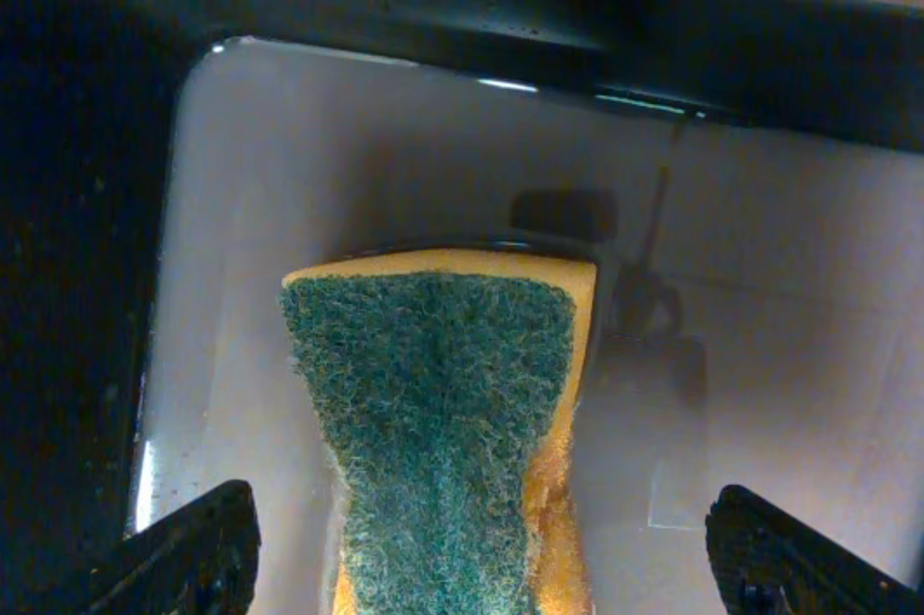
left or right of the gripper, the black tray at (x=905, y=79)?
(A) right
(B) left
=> A
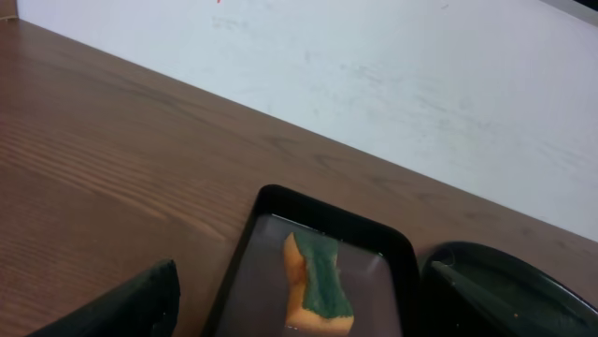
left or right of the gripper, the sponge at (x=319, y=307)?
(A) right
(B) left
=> A
